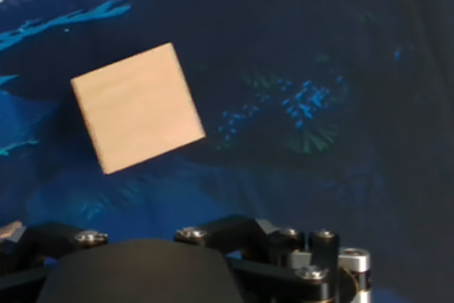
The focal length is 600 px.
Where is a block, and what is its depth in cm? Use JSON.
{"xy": [137, 108], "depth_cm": 34.8}
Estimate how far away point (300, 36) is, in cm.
41.4
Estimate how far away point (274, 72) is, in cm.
41.2
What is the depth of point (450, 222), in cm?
41.5
